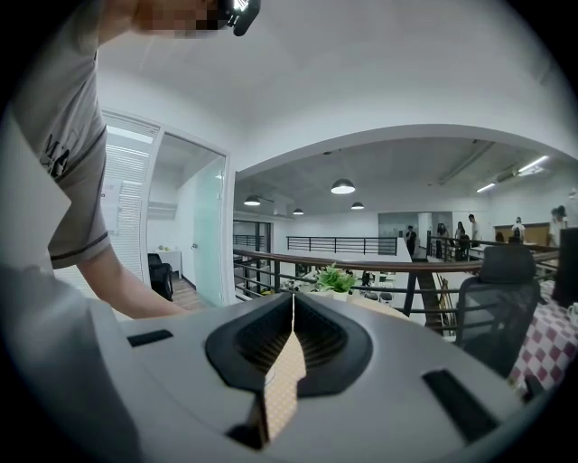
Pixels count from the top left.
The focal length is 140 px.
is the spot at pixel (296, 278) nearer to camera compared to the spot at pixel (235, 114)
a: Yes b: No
a: Yes
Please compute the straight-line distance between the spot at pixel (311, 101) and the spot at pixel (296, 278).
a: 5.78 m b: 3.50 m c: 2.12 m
c: 2.12 m
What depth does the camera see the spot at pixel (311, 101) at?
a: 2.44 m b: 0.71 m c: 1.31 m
c: 1.31 m
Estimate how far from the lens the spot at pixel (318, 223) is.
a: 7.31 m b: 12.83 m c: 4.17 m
a: 7.31 m
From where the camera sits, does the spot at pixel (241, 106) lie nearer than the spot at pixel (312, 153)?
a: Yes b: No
b: No
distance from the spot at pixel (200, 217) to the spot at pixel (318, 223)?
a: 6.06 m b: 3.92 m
a: 6.06 m
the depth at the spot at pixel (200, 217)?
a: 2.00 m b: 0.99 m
a: 2.00 m
